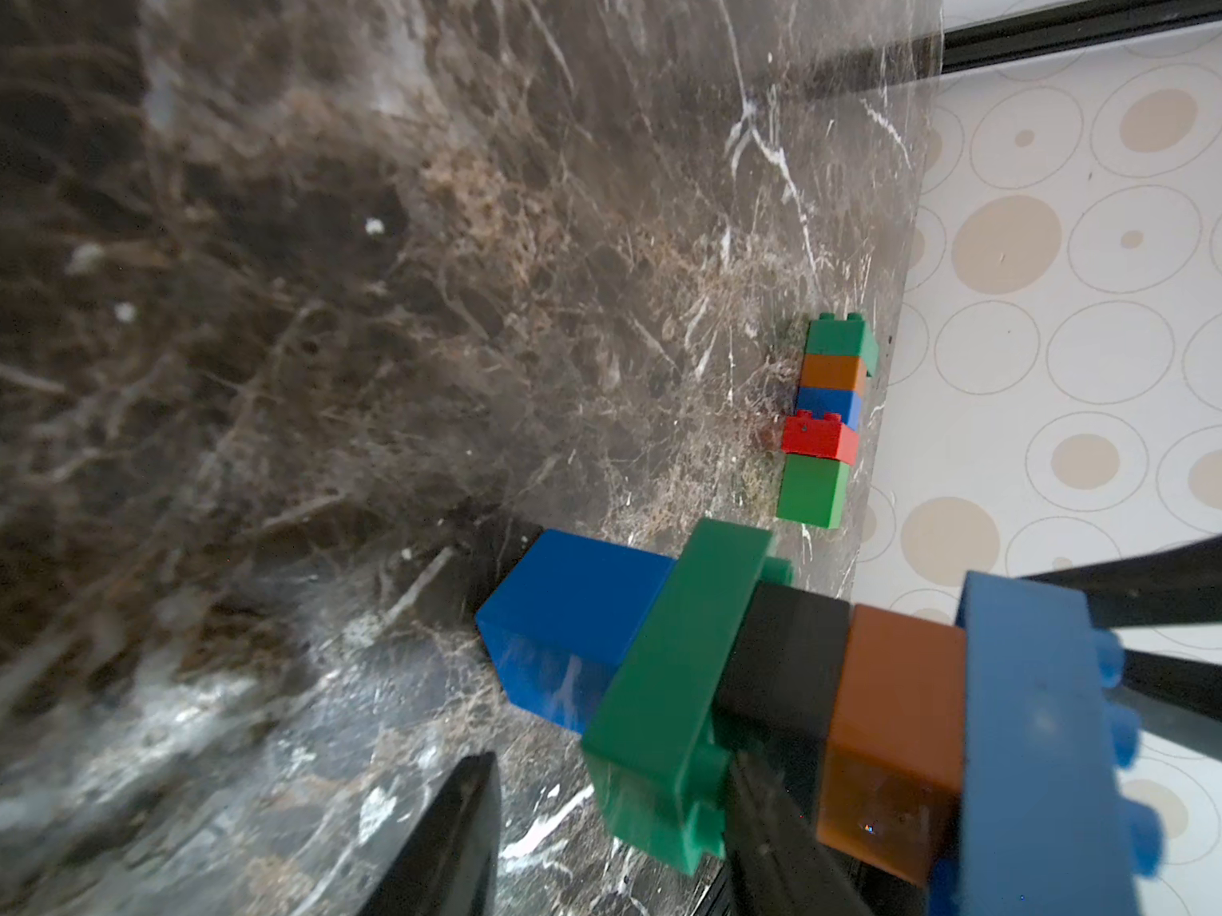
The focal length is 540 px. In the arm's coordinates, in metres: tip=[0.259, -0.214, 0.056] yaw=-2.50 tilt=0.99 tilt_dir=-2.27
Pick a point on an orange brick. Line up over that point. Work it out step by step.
Orange brick: pixel (893, 770)
Going straight down, the gripper lands at: (607, 783)
Error right in the image ~ 0.019 m
Error up in the image ~ 0.010 m
Image right, in the arm's axes = (cos(yaw), sin(yaw)) = (cos(-2.50), sin(-2.50)) = (-0.801, -0.598)
Image up, in the arm's axes = (-sin(yaw), cos(yaw)) = (0.598, -0.801)
Move = error right * image right + error up * image up = 0.019 * (-0.801, -0.598) + 0.010 * (0.598, -0.801) = (-0.009, -0.019) m
Goal = tip + move = (0.259, -0.214) + (-0.009, -0.019) = (0.250, -0.233) m
Length of the move = sqrt((-0.009)**2 + (-0.019)**2) = 0.021 m
Lined up before the move (within 0.02 m)? 0.021 >= 0.02, so no
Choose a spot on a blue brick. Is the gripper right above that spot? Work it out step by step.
Blue brick: pixel (557, 624)
Going straight down, the gripper lands at: (607, 783)
Error right in the image ~ 0.020 m, after correcting for the viewing angle (in raw pixels, the point is left of the landing spot)
Error up in the image ~ 0.011 m
Image right, in the arm's axes = (cos(yaw), sin(yaw)) = (cos(-2.50), sin(-2.50)) = (-0.801, -0.598)
Image up, in the arm's axes = (-sin(yaw), cos(yaw)) = (0.598, -0.801)
Move = error right * image right + error up * image up = 0.020 * (-0.801, -0.598) + 0.011 * (0.598, -0.801) = (-0.009, -0.021) m
Goal = tip + move = (0.259, -0.214) + (-0.009, -0.021) = (0.250, -0.235) m
Length of the move = sqrt((-0.009)**2 + (-0.021)**2) = 0.023 m
Lined up (within 0.02 m)? 0.023 >= 0.02, so no
